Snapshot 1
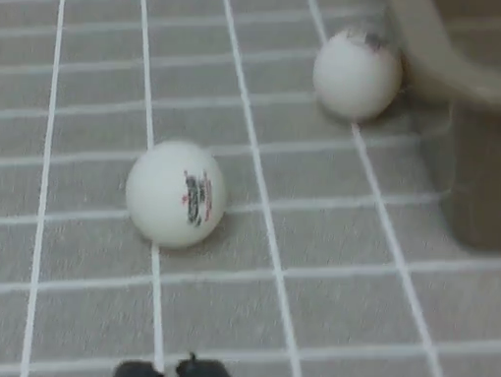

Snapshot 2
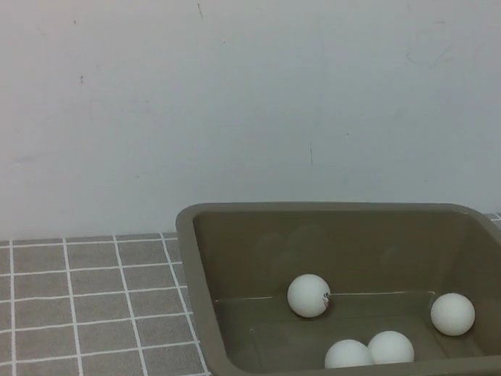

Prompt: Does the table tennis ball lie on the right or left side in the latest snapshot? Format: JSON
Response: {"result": "right"}

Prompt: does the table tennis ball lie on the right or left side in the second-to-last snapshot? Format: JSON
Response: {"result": "left"}

